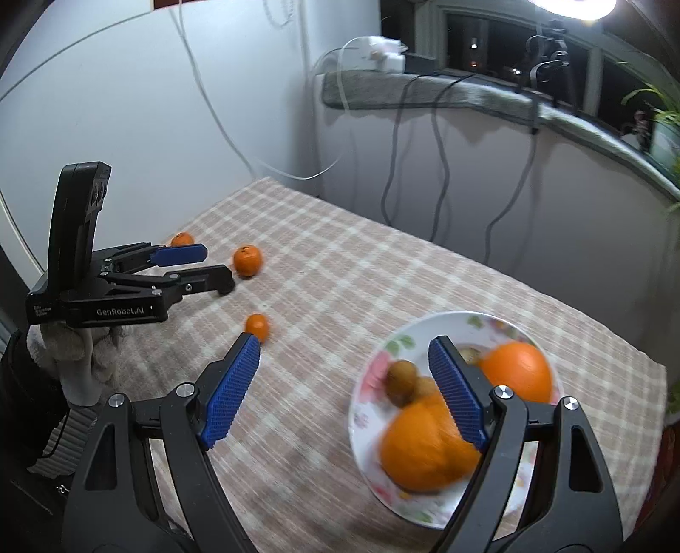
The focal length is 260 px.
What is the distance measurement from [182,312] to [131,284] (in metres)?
0.147

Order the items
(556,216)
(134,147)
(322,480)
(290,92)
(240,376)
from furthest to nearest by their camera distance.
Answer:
(290,92) > (556,216) > (134,147) > (322,480) > (240,376)

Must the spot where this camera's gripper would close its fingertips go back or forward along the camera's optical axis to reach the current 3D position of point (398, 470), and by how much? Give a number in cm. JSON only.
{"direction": "back", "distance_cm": 1.8}

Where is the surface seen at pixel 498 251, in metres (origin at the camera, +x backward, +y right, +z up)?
(-0.446, 0.307, 0.034)

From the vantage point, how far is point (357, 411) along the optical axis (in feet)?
0.531

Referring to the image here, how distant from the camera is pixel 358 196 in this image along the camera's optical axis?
1.980ft

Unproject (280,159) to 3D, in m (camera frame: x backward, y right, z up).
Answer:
(-0.527, -0.134, 0.239)

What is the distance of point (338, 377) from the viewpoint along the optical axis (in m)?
0.213

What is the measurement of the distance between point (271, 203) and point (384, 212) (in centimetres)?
26.9

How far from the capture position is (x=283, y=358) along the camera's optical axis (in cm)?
22.8

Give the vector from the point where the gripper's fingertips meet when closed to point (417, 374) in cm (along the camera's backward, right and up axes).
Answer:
(-4.2, 5.3, -3.9)

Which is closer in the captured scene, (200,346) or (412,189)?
(200,346)

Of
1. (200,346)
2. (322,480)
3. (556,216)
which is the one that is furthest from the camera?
(556,216)

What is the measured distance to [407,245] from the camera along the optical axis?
32.6 cm

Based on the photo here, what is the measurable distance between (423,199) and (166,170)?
1.572ft

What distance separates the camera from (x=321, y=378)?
21.4 cm

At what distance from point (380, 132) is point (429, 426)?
0.492 meters

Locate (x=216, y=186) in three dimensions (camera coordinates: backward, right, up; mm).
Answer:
(-431, -235, 153)

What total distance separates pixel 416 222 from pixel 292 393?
1.468 feet

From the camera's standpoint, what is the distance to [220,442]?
0.548 ft

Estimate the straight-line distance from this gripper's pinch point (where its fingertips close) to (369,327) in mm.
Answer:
123

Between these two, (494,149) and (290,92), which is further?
(290,92)

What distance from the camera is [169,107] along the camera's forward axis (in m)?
0.285

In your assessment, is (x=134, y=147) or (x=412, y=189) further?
(x=412, y=189)

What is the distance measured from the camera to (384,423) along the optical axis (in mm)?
165

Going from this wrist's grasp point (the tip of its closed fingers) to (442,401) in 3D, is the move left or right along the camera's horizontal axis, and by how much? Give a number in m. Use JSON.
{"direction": "right", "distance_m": 0.058}

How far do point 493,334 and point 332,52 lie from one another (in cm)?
63.1
